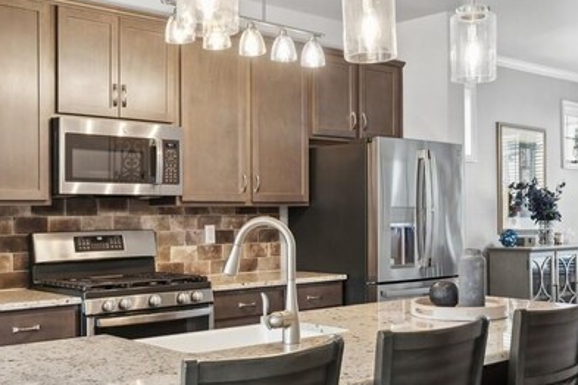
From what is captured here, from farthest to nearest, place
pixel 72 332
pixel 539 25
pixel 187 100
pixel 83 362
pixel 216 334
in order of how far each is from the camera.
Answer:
pixel 539 25 → pixel 187 100 → pixel 72 332 → pixel 216 334 → pixel 83 362

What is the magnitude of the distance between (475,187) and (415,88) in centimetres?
123

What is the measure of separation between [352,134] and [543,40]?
204 centimetres

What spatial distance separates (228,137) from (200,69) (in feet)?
1.41

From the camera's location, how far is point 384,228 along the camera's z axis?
458 cm

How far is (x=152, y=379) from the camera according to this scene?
1.78m

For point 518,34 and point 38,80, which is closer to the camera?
point 38,80

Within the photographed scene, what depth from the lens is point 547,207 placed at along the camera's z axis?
20.8 ft

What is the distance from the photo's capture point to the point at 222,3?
2148 millimetres

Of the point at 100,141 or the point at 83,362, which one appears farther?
the point at 100,141

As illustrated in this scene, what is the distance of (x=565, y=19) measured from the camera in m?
5.43

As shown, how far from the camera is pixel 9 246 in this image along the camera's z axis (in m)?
3.97

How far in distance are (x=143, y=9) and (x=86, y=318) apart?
1.75 m

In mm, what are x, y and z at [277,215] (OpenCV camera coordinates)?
(-81, 159, 5183)

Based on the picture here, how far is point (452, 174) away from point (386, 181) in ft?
2.13

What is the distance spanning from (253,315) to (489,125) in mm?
3251

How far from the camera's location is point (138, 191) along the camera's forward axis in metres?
4.07

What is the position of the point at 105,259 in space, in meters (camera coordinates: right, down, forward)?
(-1.03, 0.38, 4.21)

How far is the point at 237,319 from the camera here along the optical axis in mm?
4218

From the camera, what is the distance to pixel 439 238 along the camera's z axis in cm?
488

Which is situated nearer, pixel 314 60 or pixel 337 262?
pixel 314 60

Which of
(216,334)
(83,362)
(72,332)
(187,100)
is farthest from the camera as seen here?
(187,100)

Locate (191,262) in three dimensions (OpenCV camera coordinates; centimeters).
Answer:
(-61, 44, 472)
